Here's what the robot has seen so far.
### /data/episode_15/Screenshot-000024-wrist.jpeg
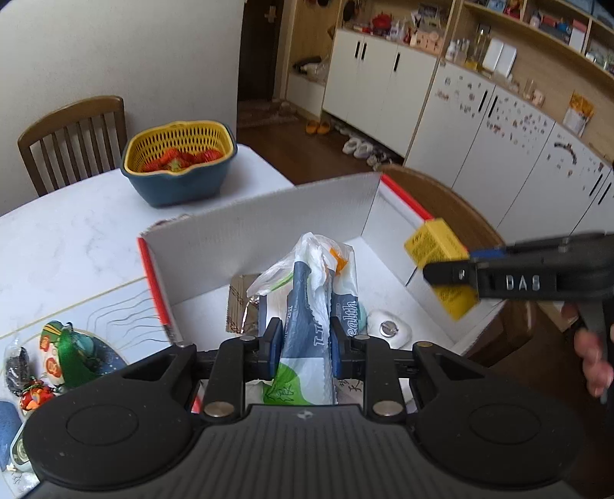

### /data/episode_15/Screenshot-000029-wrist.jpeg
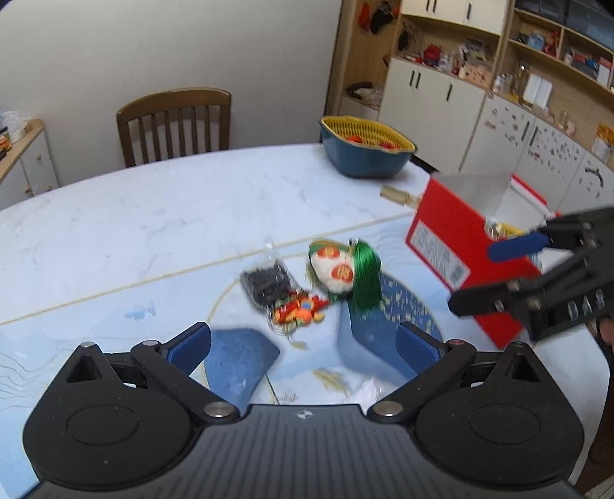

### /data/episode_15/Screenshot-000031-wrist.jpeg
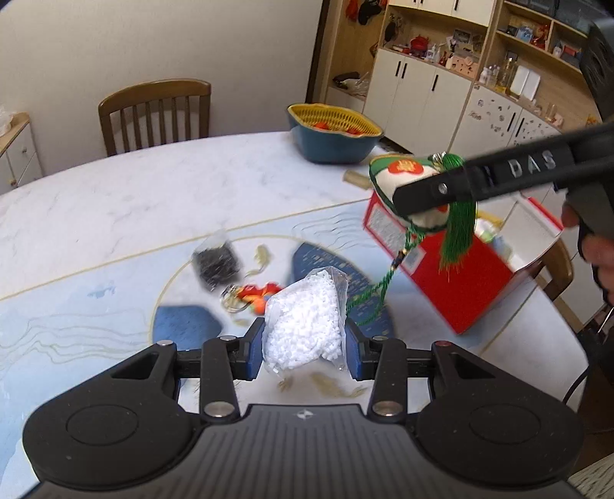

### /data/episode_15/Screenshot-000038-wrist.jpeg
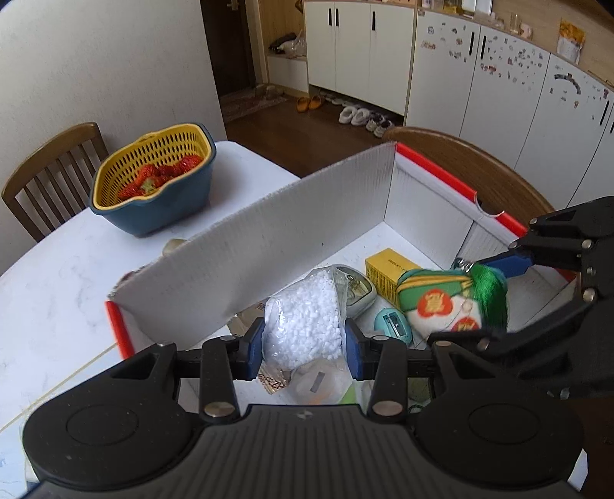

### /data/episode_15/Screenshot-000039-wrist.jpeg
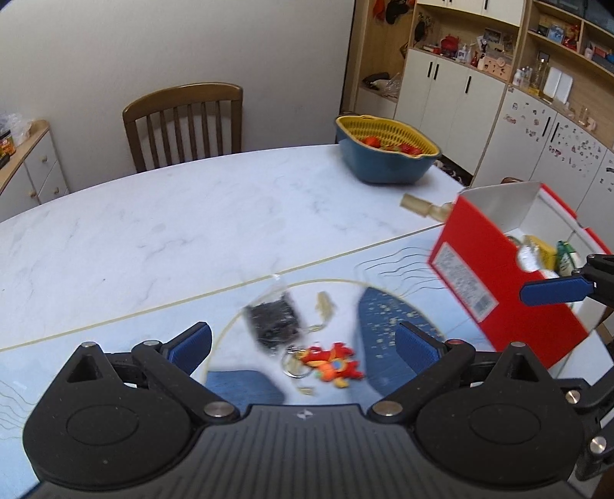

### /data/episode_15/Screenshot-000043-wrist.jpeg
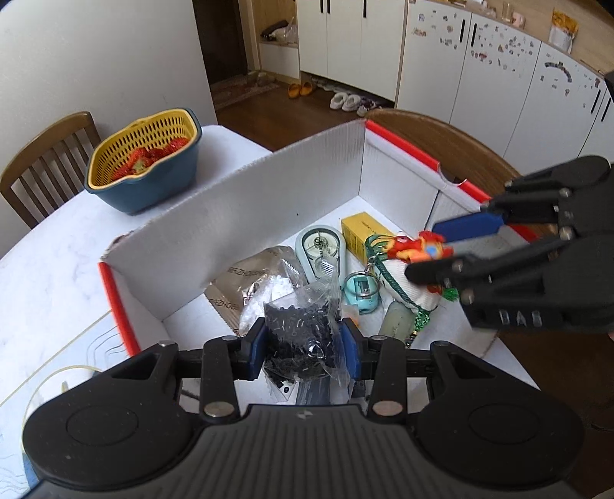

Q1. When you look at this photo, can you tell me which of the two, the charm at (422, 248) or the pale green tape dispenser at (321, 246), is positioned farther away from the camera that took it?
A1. the pale green tape dispenser

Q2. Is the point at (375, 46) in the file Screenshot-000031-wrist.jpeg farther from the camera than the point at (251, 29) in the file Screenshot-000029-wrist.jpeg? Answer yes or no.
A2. yes

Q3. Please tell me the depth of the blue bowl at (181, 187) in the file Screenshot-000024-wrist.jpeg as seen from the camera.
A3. about 14.6 inches

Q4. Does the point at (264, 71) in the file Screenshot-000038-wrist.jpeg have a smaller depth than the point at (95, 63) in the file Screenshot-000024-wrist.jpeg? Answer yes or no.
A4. no

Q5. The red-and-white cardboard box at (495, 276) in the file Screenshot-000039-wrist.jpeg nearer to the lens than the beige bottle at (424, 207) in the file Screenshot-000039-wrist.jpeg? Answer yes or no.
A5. yes

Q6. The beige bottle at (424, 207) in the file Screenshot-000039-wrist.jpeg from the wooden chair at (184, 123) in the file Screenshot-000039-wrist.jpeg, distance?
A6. about 37.6 inches

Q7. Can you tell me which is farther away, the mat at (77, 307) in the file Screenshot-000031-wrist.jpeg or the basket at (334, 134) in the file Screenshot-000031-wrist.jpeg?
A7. the basket

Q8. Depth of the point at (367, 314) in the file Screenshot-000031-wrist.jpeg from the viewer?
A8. about 11.8 inches

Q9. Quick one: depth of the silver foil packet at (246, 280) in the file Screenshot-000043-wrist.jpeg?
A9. about 9.3 inches

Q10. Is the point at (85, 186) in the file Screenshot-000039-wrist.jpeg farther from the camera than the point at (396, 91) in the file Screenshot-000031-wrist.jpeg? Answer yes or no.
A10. no

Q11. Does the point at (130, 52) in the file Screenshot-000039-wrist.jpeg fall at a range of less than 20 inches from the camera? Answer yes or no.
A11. no

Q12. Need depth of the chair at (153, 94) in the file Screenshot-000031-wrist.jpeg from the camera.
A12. about 34.0 inches

